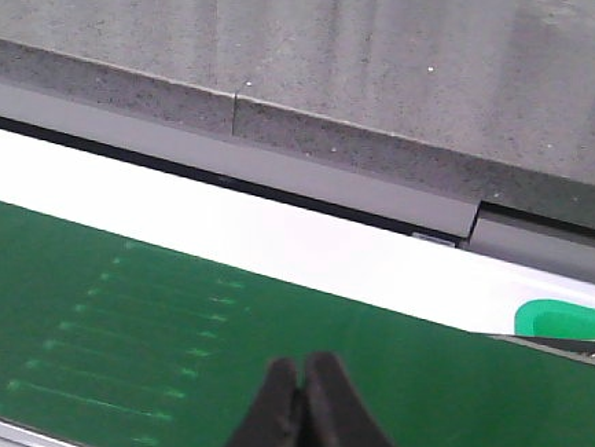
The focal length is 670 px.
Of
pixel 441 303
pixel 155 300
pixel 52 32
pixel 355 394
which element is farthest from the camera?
pixel 52 32

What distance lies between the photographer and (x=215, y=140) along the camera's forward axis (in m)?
0.597

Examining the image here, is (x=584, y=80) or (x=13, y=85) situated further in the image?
(x=584, y=80)

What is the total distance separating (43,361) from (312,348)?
0.459ft

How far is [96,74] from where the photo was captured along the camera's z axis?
0.586m

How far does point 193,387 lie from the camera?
0.342m

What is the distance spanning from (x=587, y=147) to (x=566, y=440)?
1.030 ft

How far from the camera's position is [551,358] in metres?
0.394

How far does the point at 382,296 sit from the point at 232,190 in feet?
0.580

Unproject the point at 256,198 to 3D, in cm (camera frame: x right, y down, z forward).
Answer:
(-3.7, -2.2, 61.1)

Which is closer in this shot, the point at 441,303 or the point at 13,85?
the point at 441,303

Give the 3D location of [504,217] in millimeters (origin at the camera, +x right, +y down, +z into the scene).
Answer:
(177, -5, 579)

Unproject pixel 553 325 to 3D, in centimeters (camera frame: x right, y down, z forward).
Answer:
(18.7, 7.4, 49.5)

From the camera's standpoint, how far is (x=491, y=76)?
0.695 m

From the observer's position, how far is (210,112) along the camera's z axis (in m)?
0.578

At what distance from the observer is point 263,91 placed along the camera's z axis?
1.906 feet

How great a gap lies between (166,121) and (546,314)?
0.349 meters

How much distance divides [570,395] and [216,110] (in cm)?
35.4

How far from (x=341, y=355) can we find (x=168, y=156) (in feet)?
1.032

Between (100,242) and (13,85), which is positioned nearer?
(100,242)

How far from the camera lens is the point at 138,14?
68.6cm

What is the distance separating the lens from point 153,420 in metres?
0.323

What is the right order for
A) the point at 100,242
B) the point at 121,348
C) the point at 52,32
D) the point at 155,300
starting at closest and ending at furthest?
the point at 121,348 < the point at 155,300 < the point at 100,242 < the point at 52,32
